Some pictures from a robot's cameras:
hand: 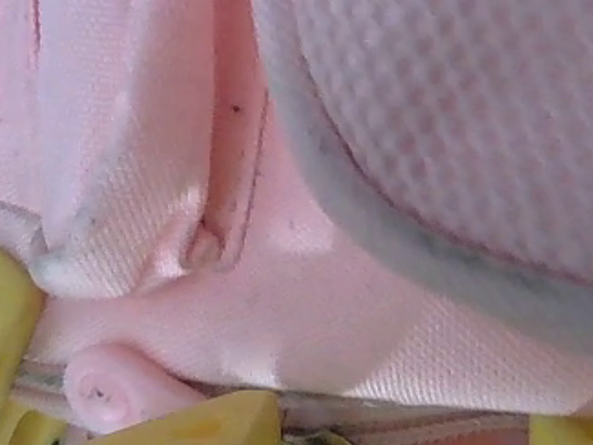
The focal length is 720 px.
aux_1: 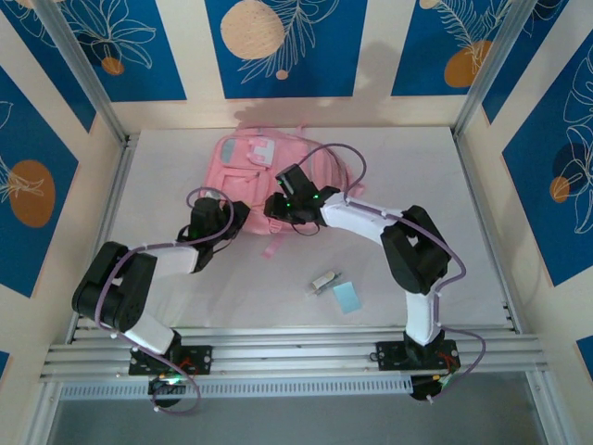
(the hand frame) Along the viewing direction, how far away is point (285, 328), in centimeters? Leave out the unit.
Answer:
9
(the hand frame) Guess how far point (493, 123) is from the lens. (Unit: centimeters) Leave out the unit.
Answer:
7
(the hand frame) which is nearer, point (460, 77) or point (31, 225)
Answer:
point (460, 77)
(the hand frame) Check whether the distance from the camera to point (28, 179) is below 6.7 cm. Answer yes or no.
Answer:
no
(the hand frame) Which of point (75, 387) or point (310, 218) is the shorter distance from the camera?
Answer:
point (310, 218)
